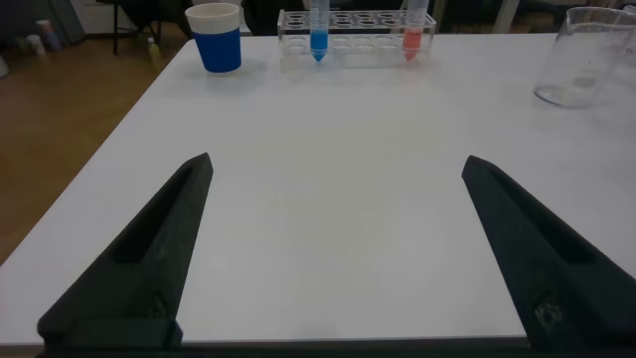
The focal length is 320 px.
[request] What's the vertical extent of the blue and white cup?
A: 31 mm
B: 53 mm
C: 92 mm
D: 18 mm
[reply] C: 92 mm
